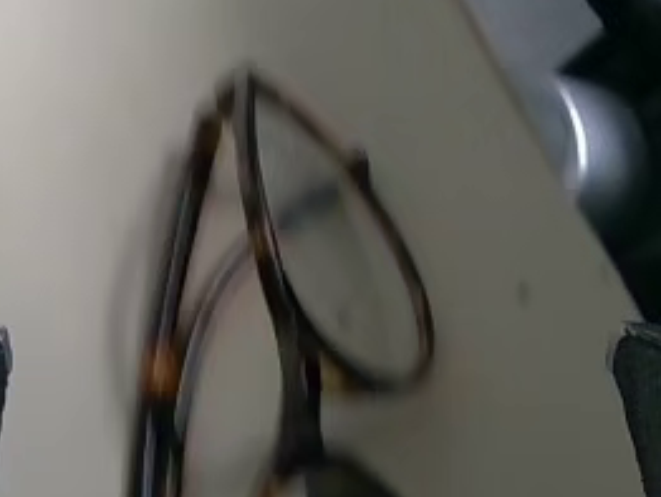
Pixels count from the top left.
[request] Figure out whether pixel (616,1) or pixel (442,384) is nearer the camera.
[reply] pixel (442,384)
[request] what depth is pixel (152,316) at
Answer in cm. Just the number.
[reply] 15.3
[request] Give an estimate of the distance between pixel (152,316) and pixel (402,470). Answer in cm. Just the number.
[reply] 4.5
